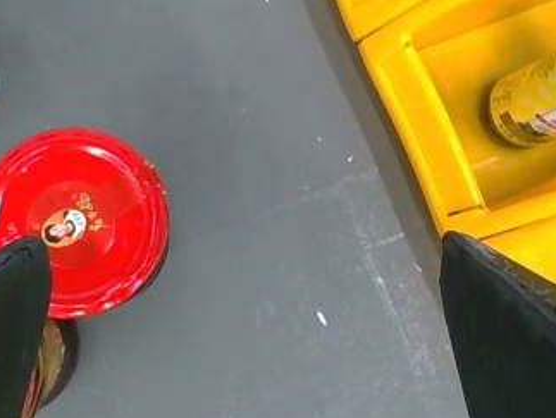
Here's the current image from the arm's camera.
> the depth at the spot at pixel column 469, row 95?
About 39.5cm from the camera.
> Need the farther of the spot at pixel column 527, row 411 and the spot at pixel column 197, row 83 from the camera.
The spot at pixel column 197, row 83, by depth.
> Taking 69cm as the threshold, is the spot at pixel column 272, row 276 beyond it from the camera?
No
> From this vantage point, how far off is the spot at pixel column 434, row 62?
39.3cm, roughly.
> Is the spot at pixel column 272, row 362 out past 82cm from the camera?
No
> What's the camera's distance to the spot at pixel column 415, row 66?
34.6cm or so.
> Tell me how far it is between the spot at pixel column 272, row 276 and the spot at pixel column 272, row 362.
I get 4.6cm.
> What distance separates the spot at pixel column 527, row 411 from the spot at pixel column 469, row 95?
About 31.3cm apart.
